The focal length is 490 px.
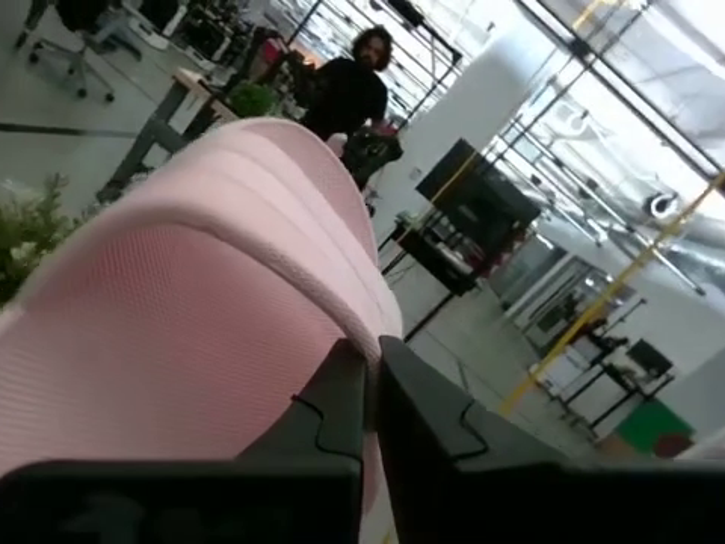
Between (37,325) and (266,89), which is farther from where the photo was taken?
(266,89)

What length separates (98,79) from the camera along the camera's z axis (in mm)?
3652

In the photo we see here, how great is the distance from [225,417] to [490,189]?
2.564 m

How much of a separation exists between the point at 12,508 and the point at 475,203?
267.1cm

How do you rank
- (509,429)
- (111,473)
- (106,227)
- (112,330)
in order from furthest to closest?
(112,330), (106,227), (509,429), (111,473)

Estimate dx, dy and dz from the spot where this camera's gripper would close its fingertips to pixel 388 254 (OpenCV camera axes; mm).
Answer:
(148, -122, 2846)

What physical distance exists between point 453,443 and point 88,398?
4.05 inches

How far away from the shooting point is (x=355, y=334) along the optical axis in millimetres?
100

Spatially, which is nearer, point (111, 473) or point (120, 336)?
point (111, 473)

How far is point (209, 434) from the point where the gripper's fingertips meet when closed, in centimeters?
6.6

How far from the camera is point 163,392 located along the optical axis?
138 mm

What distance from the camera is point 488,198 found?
2.585 m

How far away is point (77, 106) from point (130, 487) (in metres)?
3.777

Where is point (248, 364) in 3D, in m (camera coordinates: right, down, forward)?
(-0.036, 0.029, 0.149)

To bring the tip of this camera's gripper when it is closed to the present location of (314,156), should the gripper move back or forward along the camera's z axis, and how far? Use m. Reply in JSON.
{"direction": "forward", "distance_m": 0.062}

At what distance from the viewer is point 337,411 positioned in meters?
0.070

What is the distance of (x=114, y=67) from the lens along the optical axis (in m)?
3.982

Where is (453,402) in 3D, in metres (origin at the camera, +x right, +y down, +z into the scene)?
(0.013, 0.020, 0.074)

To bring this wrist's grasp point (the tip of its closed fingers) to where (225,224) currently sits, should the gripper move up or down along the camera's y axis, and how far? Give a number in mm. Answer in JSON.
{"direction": "up", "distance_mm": 28}

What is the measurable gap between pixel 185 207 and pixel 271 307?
64mm

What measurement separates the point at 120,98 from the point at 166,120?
1.792 metres

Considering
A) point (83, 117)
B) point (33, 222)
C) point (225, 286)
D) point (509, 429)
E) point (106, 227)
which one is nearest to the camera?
point (509, 429)

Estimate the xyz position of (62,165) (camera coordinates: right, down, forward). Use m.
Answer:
(-1.591, -0.565, 2.444)

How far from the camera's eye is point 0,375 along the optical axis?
10.0 centimetres

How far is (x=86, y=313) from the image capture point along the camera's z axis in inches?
4.55

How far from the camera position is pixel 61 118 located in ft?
9.223

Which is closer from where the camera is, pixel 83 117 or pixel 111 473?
pixel 111 473
